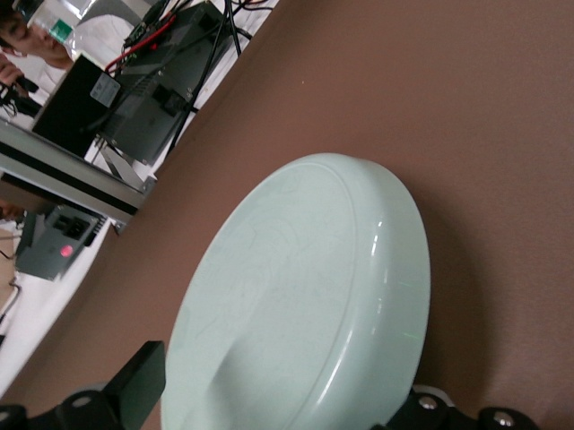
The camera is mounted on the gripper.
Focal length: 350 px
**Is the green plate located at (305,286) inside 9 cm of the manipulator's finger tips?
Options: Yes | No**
Yes

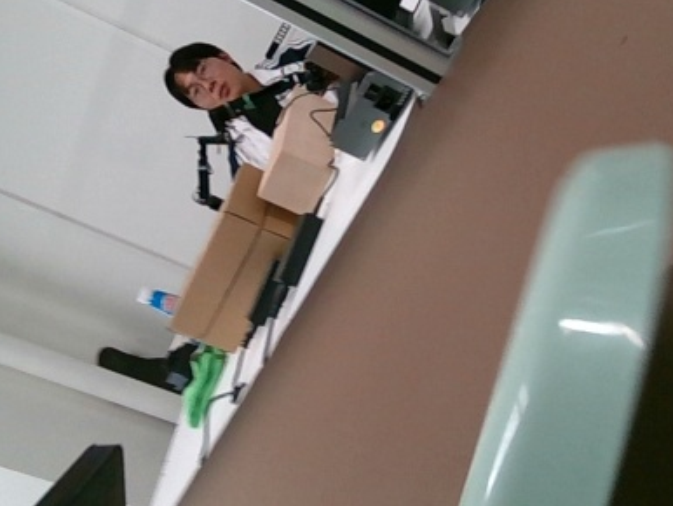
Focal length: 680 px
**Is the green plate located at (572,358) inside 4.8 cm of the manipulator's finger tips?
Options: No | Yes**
No

